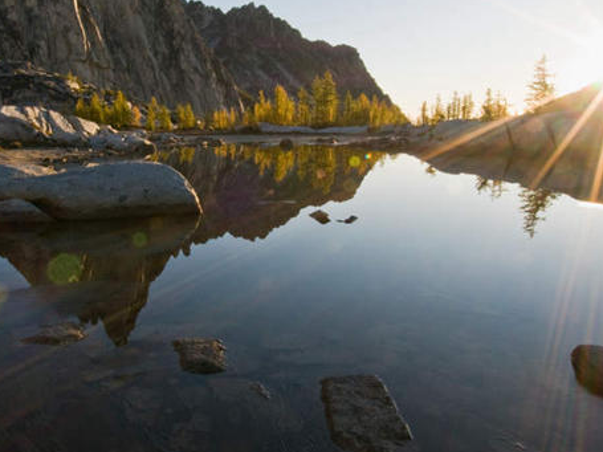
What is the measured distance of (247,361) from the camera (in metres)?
4.82

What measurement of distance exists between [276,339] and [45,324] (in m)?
2.88

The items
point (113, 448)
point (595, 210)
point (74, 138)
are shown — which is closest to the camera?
point (113, 448)

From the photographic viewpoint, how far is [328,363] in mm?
4942

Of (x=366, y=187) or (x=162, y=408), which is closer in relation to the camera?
(x=162, y=408)

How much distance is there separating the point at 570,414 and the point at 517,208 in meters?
11.5

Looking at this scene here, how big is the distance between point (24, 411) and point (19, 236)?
22.1ft

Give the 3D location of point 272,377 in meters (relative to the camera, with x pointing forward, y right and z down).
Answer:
(4.58, -0.34, 1.52)

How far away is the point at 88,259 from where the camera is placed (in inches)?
305

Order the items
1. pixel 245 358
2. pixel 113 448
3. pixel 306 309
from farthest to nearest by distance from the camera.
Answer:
pixel 306 309 > pixel 245 358 > pixel 113 448

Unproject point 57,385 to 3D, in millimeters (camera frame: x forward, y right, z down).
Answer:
(3974, -2336, 1518)

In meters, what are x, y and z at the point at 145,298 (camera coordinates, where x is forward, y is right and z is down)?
(6.27, -2.33, 1.07)

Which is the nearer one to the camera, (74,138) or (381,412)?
(381,412)

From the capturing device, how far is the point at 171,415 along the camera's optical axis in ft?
12.5

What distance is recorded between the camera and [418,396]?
4498 mm

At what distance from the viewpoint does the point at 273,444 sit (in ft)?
11.9

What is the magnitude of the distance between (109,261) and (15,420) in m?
4.52

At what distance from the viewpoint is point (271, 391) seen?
14.2 feet

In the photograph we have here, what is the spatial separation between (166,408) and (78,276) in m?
3.96

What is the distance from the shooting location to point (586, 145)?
23391 mm

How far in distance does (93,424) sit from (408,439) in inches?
101

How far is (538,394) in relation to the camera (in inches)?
188

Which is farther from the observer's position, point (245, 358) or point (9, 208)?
point (9, 208)
